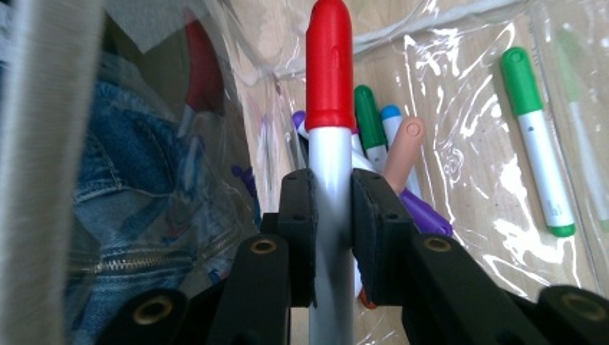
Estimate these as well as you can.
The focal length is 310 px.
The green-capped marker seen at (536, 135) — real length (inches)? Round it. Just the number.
5

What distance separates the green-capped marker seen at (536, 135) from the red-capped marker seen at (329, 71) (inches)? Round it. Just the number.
7

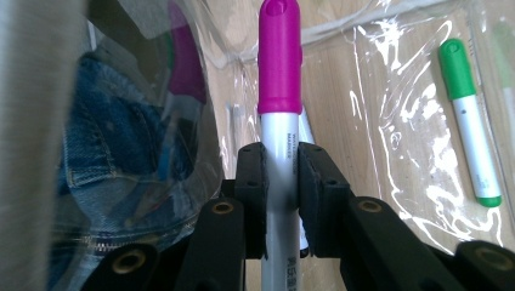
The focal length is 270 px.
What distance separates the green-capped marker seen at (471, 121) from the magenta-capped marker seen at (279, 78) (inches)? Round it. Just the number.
7

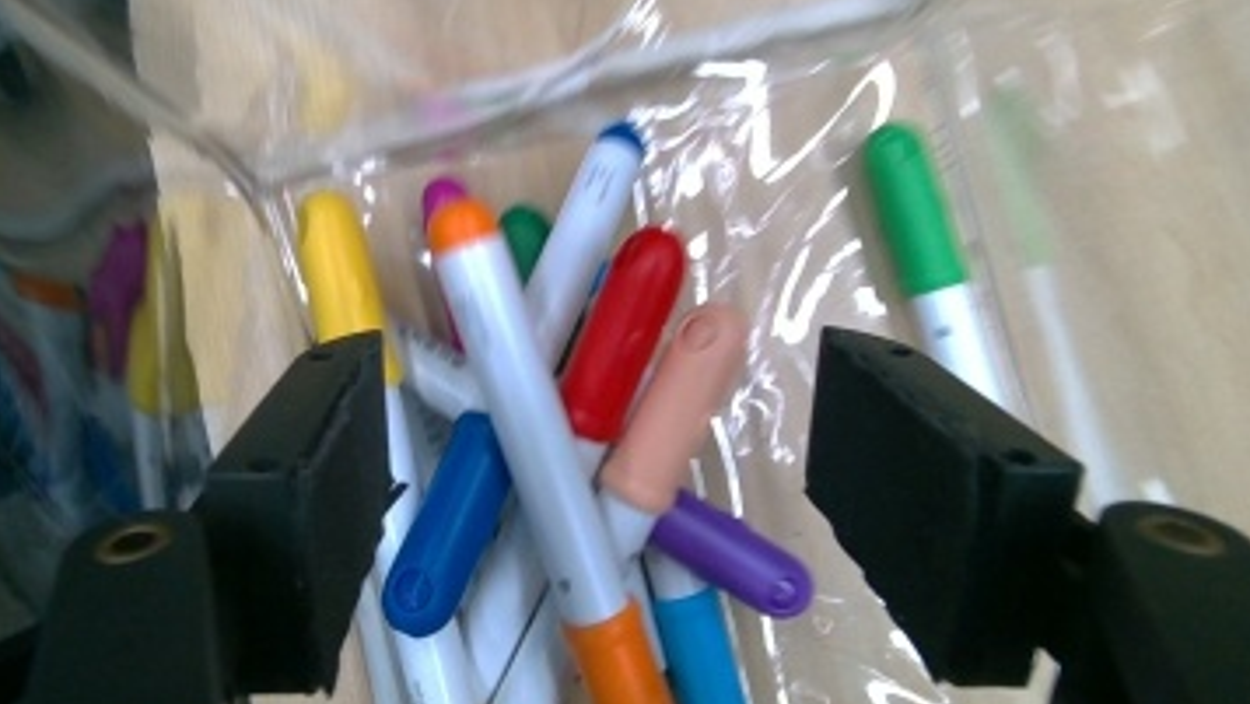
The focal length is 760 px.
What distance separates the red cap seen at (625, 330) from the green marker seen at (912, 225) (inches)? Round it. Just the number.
4

